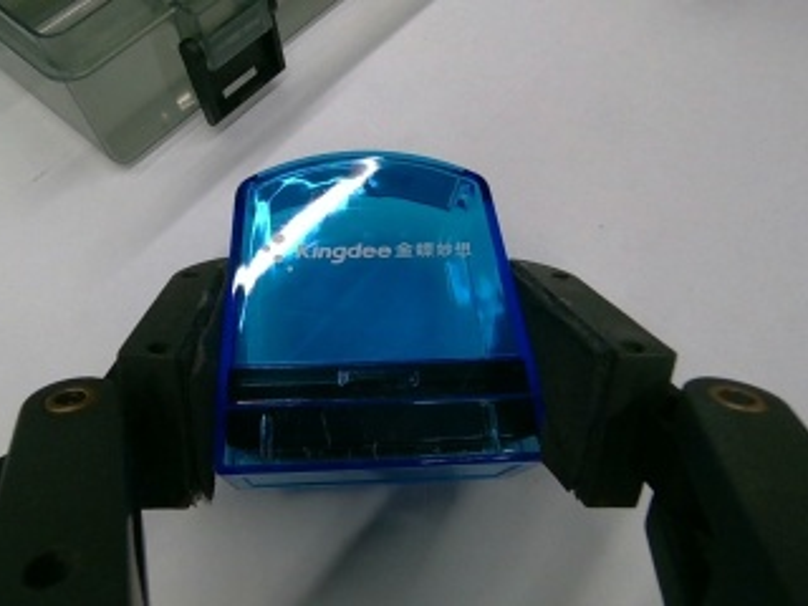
2.5 inches wide hole, the small translucent blue plastic case at pixel (380, 385) pass or not
Format: JSON -> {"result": true}
